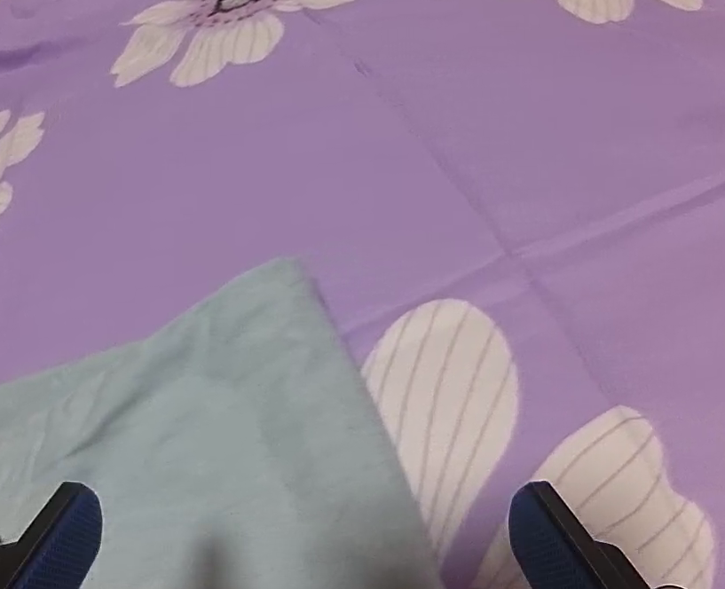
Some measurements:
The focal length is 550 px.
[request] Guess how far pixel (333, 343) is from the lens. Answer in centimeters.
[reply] Roughly 18.6 cm.
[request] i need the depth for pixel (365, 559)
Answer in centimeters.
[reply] Roughly 15.1 cm.
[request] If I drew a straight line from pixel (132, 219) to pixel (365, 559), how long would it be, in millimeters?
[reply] Roughly 214 mm.
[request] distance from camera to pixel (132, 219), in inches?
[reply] Roughly 10.8 in.
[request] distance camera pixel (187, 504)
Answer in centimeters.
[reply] Roughly 17.3 cm.
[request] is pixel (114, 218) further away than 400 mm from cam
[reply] No.
